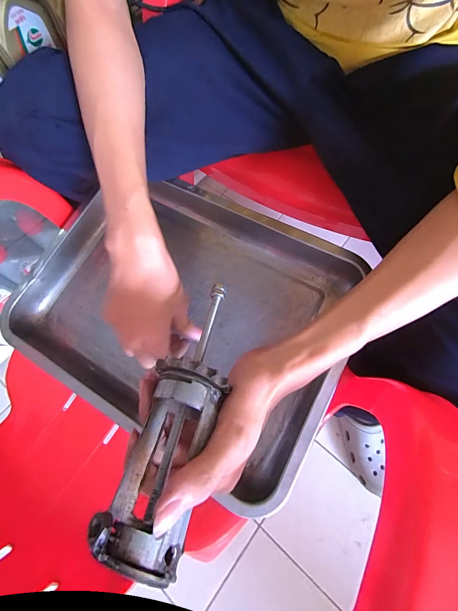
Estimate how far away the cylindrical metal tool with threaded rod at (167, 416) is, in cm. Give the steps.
Edges: (217, 284), (131, 580)
Actual size ≈ 22.1 cm
Apparent size = √((217 − 131)² + (580 − 284)²) = 308 px
Focal length ≈ 300 px
Distance from the camera = focal length × actual size ÷ apparent size = 300 × 22.1 ÷ 308 = 21.5 cm
